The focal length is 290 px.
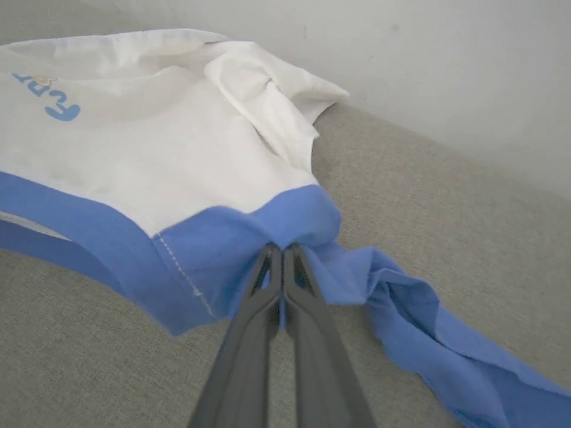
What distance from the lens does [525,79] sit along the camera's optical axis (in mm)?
362

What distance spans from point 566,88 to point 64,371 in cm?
57.1

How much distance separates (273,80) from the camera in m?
0.303

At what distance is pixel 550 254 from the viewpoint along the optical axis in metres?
0.262

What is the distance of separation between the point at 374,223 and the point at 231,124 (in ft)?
0.508

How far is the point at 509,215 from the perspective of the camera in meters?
0.279

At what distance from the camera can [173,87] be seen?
0.288 metres

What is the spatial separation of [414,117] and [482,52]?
0.127 meters

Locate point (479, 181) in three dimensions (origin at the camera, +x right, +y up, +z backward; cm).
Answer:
(19.7, 3.3, -29.8)

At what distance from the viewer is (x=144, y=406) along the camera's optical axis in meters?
0.168

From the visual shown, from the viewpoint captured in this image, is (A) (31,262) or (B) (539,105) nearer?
(A) (31,262)

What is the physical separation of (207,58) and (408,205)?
261 millimetres

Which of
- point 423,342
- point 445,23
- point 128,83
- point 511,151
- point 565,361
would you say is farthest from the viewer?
point 511,151

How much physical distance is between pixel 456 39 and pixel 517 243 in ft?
0.876

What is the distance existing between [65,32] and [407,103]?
1.568 ft

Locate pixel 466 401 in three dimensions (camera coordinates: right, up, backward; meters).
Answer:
(0.108, -0.112, -0.171)

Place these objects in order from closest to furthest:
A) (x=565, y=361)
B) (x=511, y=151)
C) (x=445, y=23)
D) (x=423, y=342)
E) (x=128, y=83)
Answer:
(x=423, y=342), (x=565, y=361), (x=128, y=83), (x=445, y=23), (x=511, y=151)

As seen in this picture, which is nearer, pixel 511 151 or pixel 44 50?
pixel 44 50

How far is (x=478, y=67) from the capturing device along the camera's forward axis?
14.84 inches

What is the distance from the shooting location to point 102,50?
0.275m

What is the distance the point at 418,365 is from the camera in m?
0.182

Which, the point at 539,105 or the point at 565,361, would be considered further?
the point at 539,105

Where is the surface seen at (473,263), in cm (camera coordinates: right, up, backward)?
(15.5, -4.1, -24.1)
